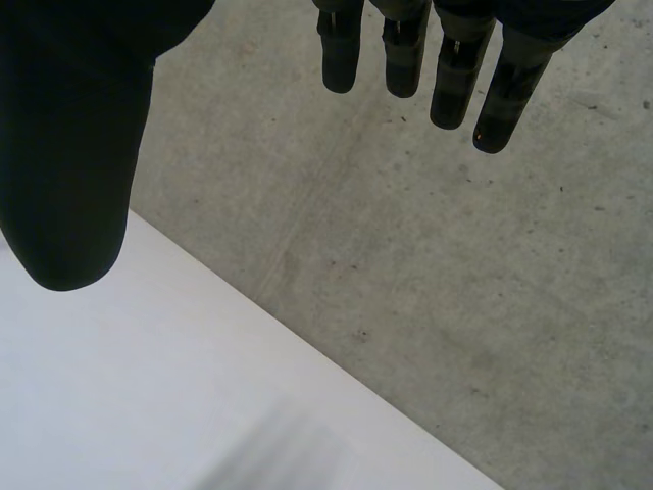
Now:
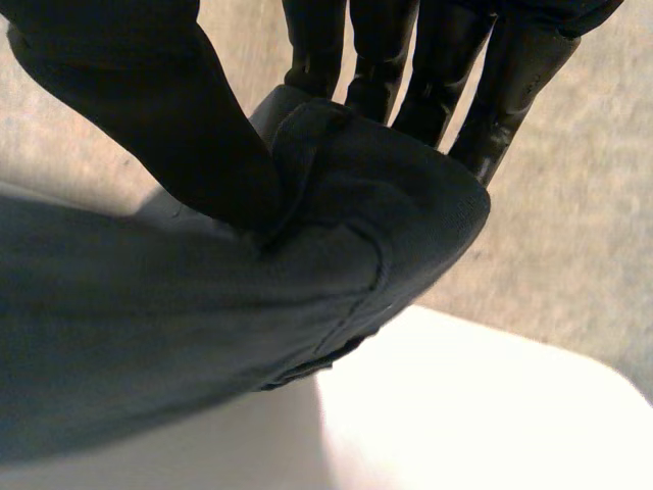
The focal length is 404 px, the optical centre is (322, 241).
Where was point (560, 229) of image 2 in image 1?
[556, 395]
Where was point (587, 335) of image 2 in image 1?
out of view
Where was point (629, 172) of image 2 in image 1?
[632, 368]
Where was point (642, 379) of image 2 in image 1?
out of view
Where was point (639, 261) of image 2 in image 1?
[622, 451]
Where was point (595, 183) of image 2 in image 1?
[599, 366]
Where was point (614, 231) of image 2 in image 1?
[606, 415]
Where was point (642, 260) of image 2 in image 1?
[625, 452]
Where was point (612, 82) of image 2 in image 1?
[637, 286]
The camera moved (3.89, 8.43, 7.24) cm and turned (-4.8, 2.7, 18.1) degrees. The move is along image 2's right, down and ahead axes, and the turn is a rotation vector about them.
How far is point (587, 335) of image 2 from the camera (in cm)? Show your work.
Match in image 1: out of view, so can't triangulate
Depth ~ 59.9 cm
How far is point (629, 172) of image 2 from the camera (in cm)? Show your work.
Match in image 1: (632, 368)
Lens distortion: small
Corrected for the turn = (632, 368) rotated by (4.8, -2.7, -18.1) degrees = (617, 235)
Shift in y = 235 - 172 = 63 px
Pixels from centre = 235 - 241 = -6 px
Depth = (focal length * move down - pixels from centre * move ahead) / shift = (404 * 8.43 - (-6) * 7.24) / 63 = (3405.72 - (-43.44)) / 63 = 3449.16 / 63 = 54.7 cm
